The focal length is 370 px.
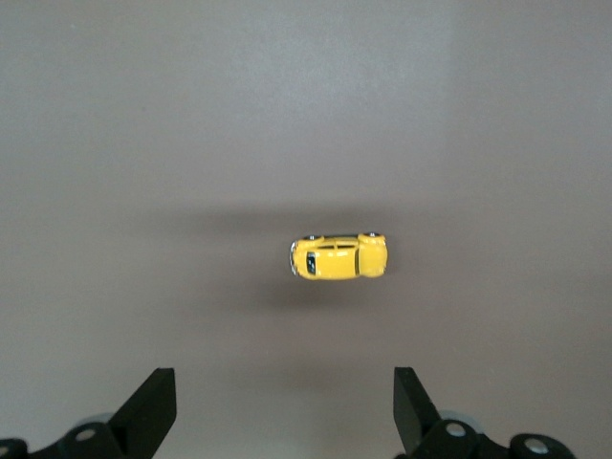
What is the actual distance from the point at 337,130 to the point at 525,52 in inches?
8.20

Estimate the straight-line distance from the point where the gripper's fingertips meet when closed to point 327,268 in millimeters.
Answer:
238

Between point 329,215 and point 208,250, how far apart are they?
0.144 m

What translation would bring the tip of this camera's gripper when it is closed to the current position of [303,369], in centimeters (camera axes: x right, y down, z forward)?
(0.4, 11.0, 30.3)

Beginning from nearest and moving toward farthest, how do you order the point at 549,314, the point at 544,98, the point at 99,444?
the point at 99,444 < the point at 544,98 < the point at 549,314

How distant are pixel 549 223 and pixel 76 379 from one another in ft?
1.991

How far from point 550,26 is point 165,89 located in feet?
1.303

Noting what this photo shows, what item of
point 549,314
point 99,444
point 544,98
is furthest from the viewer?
point 549,314

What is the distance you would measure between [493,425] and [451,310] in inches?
7.25

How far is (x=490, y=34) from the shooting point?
0.373m

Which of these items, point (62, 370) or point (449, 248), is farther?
point (62, 370)

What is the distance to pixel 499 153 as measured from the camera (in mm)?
403

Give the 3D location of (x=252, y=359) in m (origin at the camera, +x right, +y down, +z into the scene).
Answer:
(-0.070, 0.157, 0.463)

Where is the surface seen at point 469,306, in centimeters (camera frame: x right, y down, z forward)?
(19.5, 8.9, 44.9)

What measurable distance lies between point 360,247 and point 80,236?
31.7 cm

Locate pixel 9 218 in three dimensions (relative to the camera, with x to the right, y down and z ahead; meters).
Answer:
(-0.338, -0.017, 0.414)

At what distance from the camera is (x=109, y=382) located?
469 millimetres

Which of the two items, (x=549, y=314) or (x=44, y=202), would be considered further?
(x=549, y=314)

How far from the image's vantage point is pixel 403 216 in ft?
1.378

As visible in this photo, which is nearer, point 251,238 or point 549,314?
point 251,238

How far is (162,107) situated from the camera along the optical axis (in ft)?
1.269

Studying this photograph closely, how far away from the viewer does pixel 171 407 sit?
14.8 centimetres

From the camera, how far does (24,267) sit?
0.429 m

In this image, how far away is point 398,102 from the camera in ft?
1.275

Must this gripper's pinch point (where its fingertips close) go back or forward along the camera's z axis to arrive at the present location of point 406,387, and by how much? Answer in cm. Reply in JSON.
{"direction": "back", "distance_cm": 3.5}

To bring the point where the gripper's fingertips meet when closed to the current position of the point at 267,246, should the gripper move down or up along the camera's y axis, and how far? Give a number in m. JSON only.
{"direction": "up", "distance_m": 0.048}

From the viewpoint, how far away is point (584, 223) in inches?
16.71
